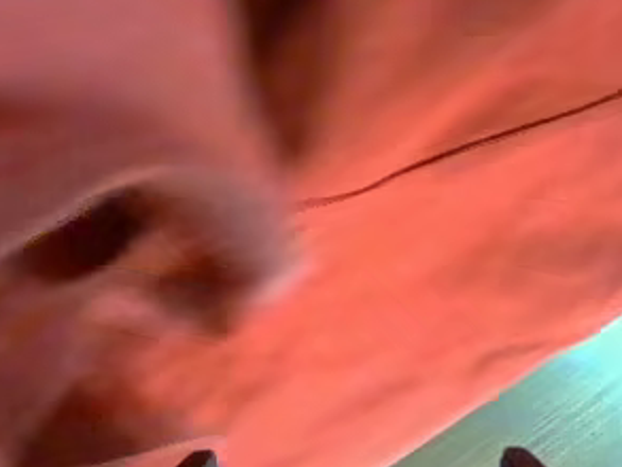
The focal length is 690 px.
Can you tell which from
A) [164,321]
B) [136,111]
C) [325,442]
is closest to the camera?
[136,111]

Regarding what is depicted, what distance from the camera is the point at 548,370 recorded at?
0.183m

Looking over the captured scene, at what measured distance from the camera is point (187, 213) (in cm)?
12.7

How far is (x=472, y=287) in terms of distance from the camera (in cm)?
16.7

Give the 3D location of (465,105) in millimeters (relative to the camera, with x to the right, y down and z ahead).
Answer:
(32, -26, 140)

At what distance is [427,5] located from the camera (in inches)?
4.82

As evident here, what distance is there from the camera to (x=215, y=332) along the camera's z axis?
144 millimetres

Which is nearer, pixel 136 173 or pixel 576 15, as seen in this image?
pixel 136 173

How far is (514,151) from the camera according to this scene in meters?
0.155

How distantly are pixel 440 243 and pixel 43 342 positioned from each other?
0.087m

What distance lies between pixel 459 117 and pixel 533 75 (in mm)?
21

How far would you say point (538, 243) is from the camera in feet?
0.554

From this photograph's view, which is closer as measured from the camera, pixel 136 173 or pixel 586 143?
pixel 136 173

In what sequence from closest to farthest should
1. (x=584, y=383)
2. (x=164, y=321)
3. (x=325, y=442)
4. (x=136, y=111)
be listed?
1. (x=136, y=111)
2. (x=164, y=321)
3. (x=325, y=442)
4. (x=584, y=383)

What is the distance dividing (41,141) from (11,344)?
4.4 centimetres

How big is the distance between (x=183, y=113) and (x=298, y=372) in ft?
0.221

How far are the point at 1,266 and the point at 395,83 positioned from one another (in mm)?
78

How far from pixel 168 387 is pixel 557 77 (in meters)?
0.108

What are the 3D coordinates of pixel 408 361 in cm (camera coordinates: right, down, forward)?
(2.4, 3.1, 16.6)

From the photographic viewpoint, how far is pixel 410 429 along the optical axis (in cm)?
17.3

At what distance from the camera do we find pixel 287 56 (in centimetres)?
12.6

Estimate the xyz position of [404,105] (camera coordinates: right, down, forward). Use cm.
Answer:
(1.8, -2.5, 13.2)

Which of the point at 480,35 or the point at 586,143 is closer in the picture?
the point at 480,35
